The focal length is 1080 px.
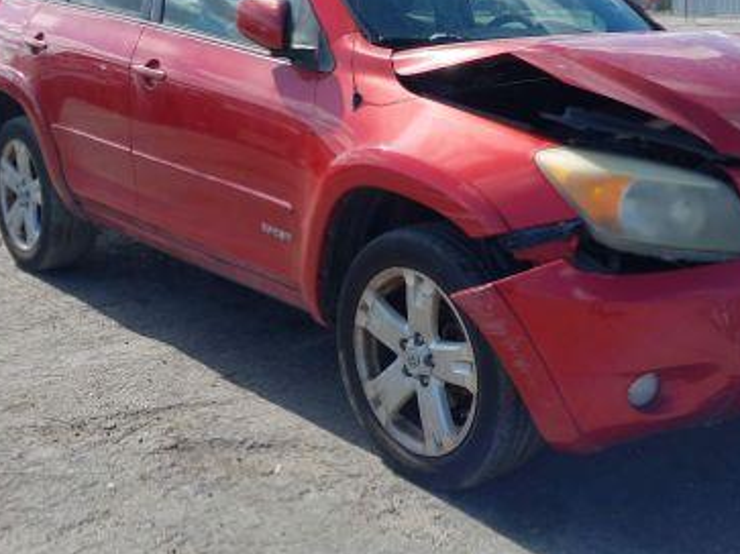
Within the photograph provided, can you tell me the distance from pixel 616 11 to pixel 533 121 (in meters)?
1.57

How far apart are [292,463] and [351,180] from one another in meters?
0.96

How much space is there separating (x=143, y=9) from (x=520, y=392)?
2.52 metres

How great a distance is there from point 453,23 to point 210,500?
1838 mm

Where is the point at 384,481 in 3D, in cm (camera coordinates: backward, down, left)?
(-350, 65, -5)

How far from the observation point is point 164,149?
14.3 feet

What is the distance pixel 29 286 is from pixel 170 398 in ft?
5.77

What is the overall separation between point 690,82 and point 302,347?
218cm

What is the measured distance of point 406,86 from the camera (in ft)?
11.1

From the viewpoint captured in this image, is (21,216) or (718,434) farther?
(21,216)

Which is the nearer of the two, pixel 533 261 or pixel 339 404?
pixel 533 261

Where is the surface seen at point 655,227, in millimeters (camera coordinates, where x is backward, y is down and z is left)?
(-2855, -133, -763)

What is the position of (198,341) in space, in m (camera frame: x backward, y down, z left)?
(-4.75, 0.27, 0.73)

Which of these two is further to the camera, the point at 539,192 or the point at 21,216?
the point at 21,216

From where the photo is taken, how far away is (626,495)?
133 inches

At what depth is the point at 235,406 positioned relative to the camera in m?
4.07

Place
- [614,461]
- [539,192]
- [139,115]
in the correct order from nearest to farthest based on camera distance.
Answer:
[539,192] < [614,461] < [139,115]

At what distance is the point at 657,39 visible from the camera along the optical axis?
3594mm

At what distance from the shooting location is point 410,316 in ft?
11.0

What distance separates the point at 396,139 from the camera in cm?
328

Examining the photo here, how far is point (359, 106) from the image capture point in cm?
346

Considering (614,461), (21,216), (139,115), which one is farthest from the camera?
(21,216)

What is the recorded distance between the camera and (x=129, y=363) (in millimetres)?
4509
